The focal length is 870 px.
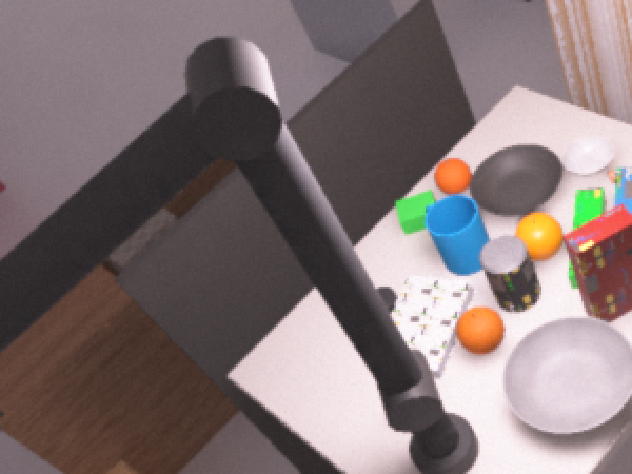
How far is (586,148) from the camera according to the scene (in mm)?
1483

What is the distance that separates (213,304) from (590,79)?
2.846 ft

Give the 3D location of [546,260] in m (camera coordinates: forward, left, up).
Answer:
(1.353, -0.367, -0.035)

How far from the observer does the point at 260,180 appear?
811mm

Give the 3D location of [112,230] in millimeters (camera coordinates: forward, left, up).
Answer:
(764, 167, 4)

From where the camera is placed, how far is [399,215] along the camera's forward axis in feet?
5.000

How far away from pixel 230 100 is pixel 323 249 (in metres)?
0.203

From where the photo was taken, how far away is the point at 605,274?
3.845ft

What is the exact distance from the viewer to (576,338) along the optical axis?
1.233 metres

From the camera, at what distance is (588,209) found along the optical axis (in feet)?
4.454

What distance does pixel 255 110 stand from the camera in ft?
2.444

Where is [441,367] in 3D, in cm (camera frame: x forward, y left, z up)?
(130.5, -19.0, -19.8)

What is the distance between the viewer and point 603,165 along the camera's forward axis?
1.448 meters

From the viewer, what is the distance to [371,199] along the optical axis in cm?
182.1
